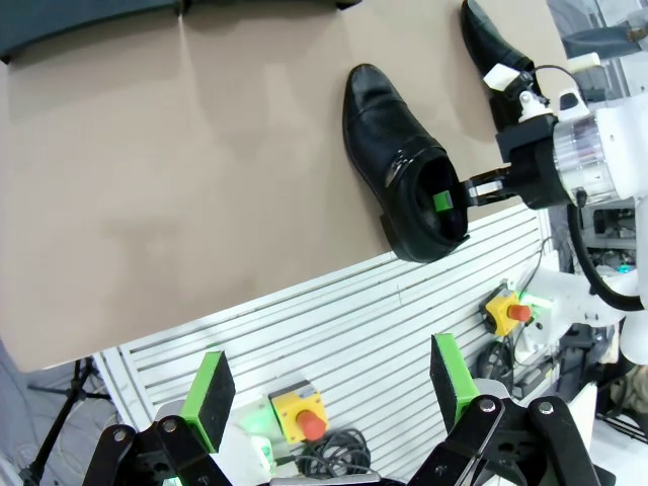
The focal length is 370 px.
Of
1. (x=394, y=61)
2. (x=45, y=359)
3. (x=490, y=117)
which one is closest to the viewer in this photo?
(x=45, y=359)

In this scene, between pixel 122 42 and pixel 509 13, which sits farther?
pixel 509 13

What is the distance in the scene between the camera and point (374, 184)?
1.472 ft

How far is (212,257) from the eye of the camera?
1.310 feet

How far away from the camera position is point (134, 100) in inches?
13.77

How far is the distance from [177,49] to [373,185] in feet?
0.970

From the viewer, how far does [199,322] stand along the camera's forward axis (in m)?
0.527

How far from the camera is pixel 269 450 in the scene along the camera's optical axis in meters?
0.546

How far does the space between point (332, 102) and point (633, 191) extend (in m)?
0.364

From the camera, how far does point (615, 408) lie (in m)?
1.899

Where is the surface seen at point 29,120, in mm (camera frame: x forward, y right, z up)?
(297, -336, 145)

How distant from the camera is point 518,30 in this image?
2.041 feet

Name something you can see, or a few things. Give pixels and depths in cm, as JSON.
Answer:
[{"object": "shoe", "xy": [497, 39], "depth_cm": 51.5}]

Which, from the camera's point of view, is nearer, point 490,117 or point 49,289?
point 49,289

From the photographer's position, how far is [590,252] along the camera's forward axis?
2237 millimetres

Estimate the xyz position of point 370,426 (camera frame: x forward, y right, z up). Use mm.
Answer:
(664, 82, -347)

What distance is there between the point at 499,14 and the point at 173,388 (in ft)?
3.042

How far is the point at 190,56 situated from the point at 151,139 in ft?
0.367
